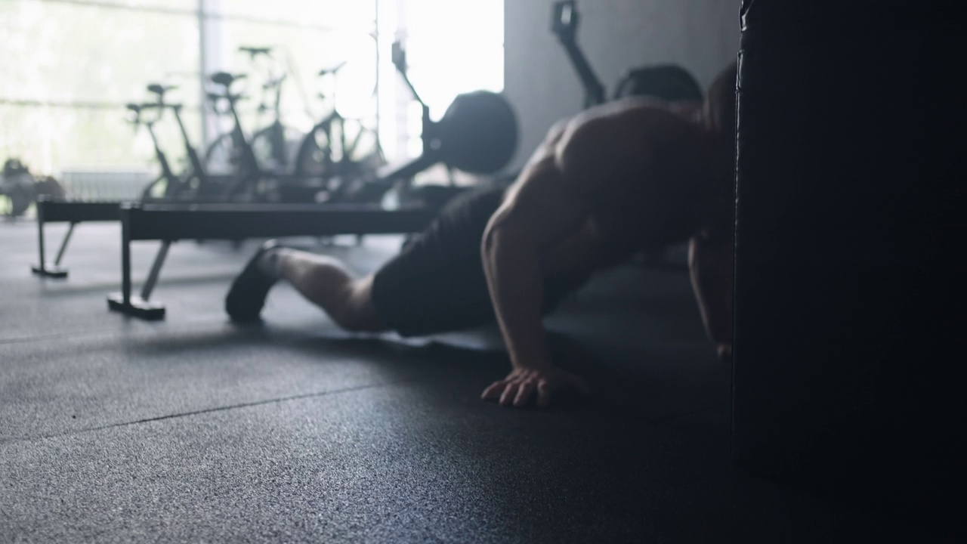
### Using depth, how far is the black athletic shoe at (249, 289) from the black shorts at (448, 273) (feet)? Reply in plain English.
About 2.9 feet, straight-line.

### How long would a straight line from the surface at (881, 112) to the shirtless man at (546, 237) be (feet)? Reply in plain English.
Roughly 2.9 feet.

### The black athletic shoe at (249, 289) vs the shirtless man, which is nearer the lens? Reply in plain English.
That's the shirtless man.

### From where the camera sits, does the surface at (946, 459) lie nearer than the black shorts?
Yes

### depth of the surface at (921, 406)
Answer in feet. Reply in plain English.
Around 7.9 feet.

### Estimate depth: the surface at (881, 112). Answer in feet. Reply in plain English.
Maybe 7.9 feet.

